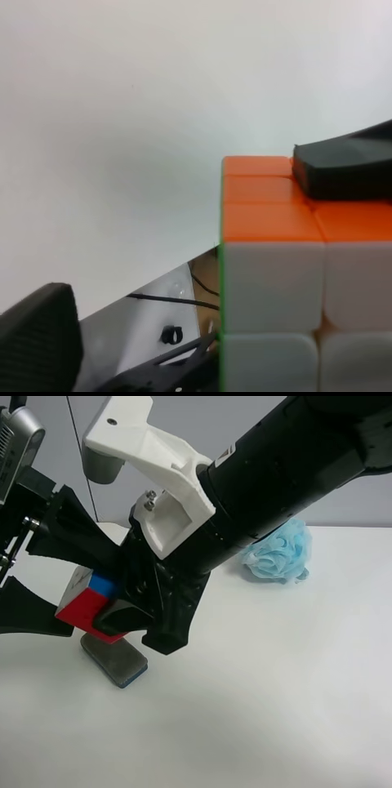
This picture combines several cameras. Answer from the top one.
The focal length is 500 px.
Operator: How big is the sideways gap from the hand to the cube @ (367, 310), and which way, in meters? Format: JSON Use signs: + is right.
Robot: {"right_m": 0.014}
